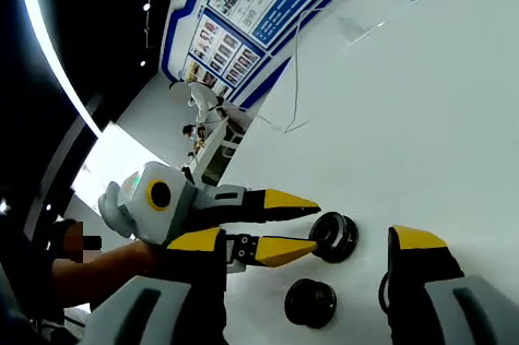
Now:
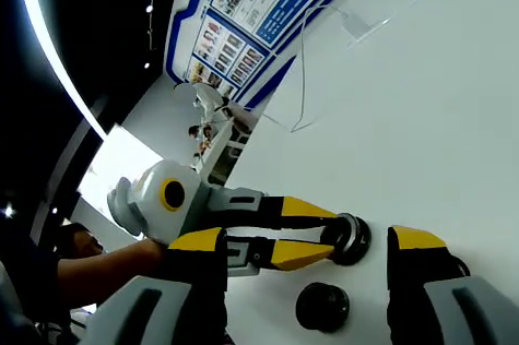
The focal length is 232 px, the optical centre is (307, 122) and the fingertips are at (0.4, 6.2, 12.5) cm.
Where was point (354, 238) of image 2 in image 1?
[341, 236]
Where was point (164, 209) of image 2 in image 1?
[152, 209]
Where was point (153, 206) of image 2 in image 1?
[141, 208]
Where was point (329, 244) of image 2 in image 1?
[313, 240]
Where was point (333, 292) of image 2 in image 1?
[321, 288]
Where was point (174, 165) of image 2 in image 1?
[160, 167]
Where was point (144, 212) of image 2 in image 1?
[133, 213]
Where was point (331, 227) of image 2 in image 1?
[320, 226]
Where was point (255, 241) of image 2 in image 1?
[239, 239]
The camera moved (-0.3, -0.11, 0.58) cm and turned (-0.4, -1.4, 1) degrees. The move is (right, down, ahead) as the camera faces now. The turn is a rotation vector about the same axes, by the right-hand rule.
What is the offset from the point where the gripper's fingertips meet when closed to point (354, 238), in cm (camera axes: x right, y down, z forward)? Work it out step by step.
In image 1: (341, 236)
Lens distortion: too large to triangulate
Depth by eye ≈ 15.2 cm
Right of the camera ≈ 3.4 cm
Down from the camera ≈ 8.5 cm
Offset = (right, down, depth) - fingertips = (3.4, 8.5, 15.2) - (0.4, 6.2, 12.5) = (3.0, 2.3, 2.7) cm
Is that point where the fingertips would close? no
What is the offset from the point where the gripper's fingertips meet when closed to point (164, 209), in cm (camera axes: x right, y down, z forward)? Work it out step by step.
In image 1: (152, 209)
Lens distortion: too large to triangulate
Depth by eye ≈ 14.7 cm
Right of the camera ≈ -11.1 cm
Down from the camera ≈ 6.8 cm
Offset = (right, down, depth) - fingertips = (-11.1, 6.8, 14.7) - (0.4, 6.2, 12.5) = (-11.5, 0.6, 2.2) cm
Is that point where the fingertips would close? no
